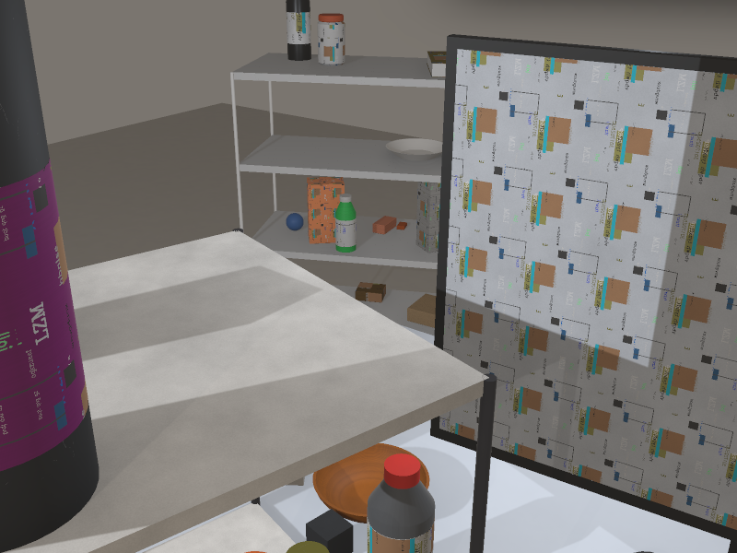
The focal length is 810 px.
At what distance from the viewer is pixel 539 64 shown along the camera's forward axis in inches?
21.96

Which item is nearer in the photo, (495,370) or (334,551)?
(495,370)

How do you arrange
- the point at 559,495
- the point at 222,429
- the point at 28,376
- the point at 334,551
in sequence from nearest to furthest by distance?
1. the point at 28,376
2. the point at 222,429
3. the point at 334,551
4. the point at 559,495

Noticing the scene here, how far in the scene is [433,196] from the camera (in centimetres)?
198.3

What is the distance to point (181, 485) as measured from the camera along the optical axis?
1.258 ft

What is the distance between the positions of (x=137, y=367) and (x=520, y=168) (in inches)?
11.86

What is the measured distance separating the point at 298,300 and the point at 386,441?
0.398 metres

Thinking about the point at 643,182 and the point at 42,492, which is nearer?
the point at 42,492

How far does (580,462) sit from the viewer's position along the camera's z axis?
65.2 cm

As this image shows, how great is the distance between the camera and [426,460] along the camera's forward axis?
2.918 feet

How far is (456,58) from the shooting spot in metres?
0.589

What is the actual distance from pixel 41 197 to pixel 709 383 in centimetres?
46.0

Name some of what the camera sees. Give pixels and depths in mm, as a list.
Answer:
- block (332, 532): 740 mm
- bottle (401, 510): 661 mm

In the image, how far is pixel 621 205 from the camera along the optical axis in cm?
56.2

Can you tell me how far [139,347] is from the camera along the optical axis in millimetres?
505

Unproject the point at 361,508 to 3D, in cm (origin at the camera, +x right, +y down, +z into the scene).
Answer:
(-0.7, 23.1, 81.1)

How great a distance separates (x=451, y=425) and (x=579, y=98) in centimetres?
30.5

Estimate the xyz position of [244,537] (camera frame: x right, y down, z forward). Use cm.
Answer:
(-11.6, 24.5, 76.2)
